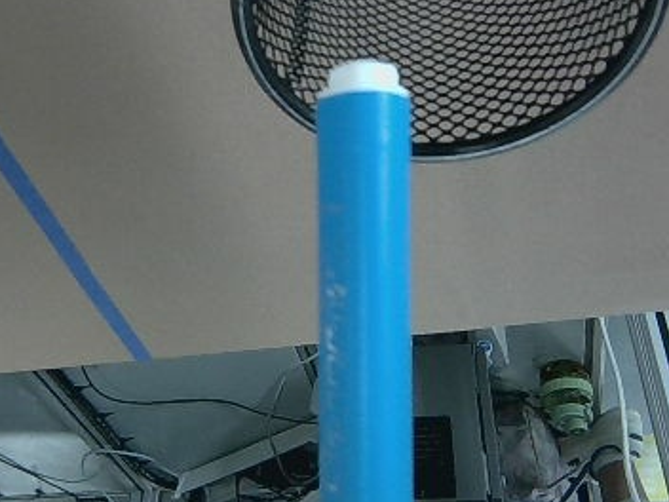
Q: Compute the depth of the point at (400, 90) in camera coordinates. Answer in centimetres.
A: 11.5 cm.
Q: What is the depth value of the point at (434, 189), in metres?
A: 0.388 m.
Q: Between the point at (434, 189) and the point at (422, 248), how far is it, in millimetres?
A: 43 mm.
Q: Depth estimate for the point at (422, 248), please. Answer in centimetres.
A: 42.2 cm.
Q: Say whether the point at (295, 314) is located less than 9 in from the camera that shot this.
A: No.
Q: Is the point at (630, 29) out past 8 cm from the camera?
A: Yes.
